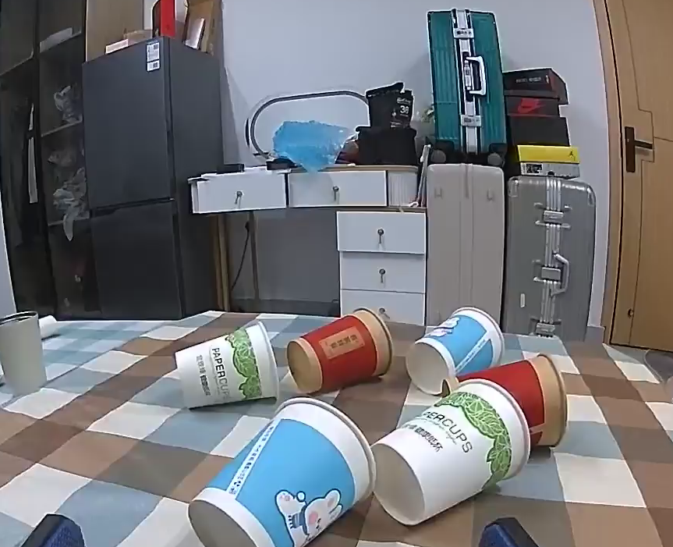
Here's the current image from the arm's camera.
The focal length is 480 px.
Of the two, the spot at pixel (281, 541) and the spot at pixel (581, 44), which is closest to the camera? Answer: The spot at pixel (281, 541).
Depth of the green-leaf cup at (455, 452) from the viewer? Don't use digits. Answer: Two hundred forty-six millimetres.
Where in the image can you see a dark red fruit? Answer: Not found.
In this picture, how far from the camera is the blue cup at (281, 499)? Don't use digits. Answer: Two hundred four millimetres.
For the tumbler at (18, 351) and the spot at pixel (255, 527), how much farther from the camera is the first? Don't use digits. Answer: Four hundred forty-eight millimetres.
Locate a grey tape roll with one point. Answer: Not visible.
